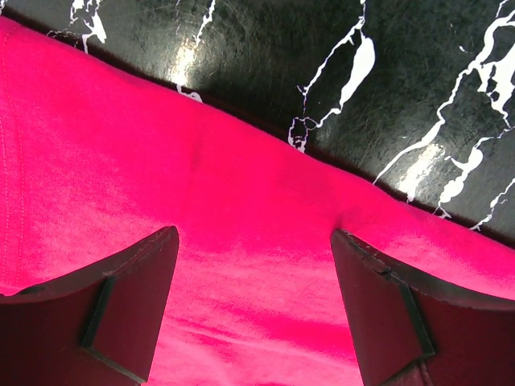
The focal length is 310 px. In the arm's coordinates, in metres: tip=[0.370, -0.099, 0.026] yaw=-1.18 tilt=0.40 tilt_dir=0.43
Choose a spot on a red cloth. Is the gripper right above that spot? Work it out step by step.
Red cloth: at (113, 157)
Where the gripper would land: (255, 230)
Offset right in the picture ≈ -0.065 m
Offset up in the picture ≈ 0.036 m
Picture right, in the arm's axes = (cos(yaw), sin(yaw)) = (cos(-1.18), sin(-1.18)) = (0.381, -0.925)
Picture up, in the arm's axes = (-sin(yaw), cos(yaw)) = (0.925, 0.381)
Move = offset right × picture right + offset up × picture up = -0.065 × (0.381, -0.925) + 0.036 × (0.925, 0.381) = (0.009, 0.074) m
Target = tip + move = (0.370, -0.099) + (0.009, 0.074) = (0.379, -0.025) m
Length of the move = √(0.009² + 0.074²) = 0.075 m
Lined up (within 0.02 m)? 0.075 ≥ 0.02, so no
